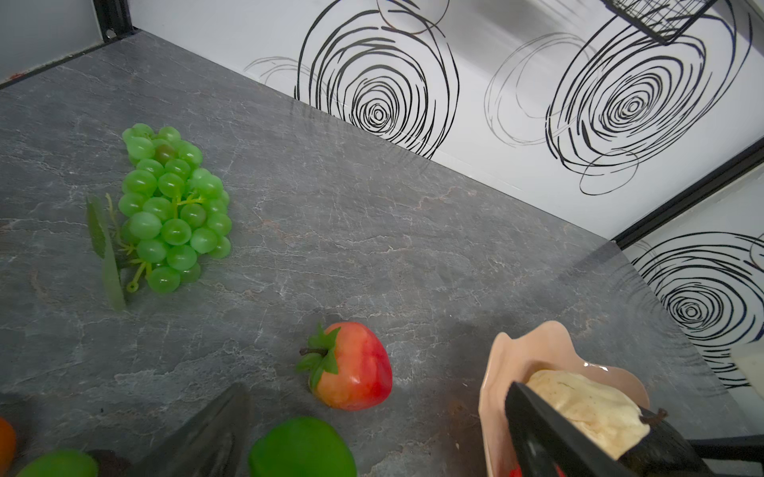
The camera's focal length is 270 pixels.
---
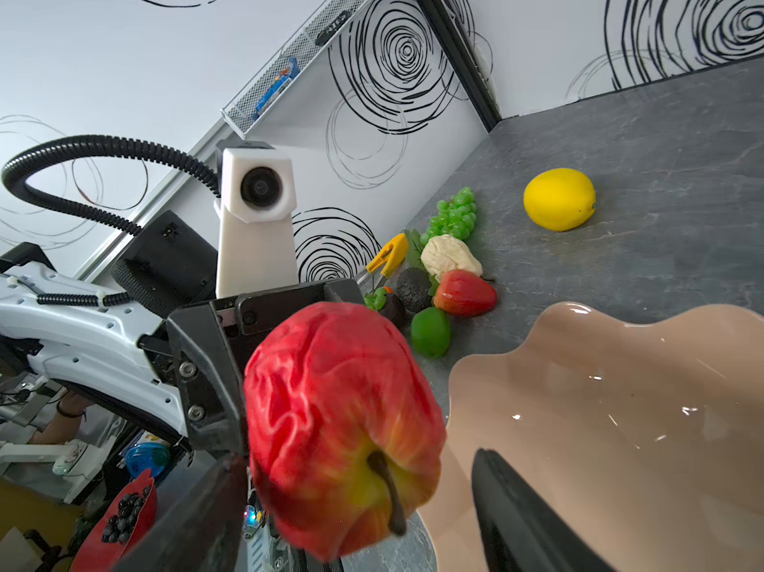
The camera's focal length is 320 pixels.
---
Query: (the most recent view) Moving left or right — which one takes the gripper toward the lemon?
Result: right
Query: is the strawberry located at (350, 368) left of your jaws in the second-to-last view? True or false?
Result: true
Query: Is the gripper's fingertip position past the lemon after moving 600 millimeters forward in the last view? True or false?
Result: true
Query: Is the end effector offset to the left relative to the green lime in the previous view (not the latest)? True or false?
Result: false
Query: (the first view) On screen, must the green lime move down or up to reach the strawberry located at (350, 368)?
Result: up
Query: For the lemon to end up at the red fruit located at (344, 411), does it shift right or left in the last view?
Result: left
